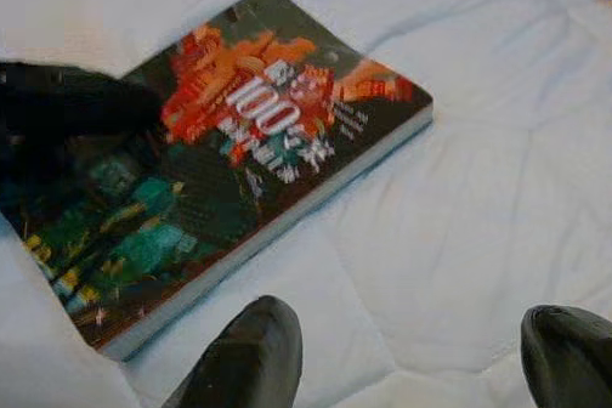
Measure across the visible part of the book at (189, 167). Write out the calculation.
Physical span ≈ 19.1 cm
Edges: (48, 278), (346, 45)
Apparent span = √((346 − 48)² + (278 − 45)²) = 378 px
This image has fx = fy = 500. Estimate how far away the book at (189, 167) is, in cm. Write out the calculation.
Depth = focal length × physical span / apparent span = 500 × 19.1 / 378 = 25.3 cm
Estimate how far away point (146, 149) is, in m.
0.252
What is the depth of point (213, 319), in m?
0.229
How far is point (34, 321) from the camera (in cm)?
23.9
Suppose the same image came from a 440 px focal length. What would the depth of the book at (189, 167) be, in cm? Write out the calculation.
Depth = focal length × physical span / apparent span = 440 × 19.1 / 378 = 22.2 cm
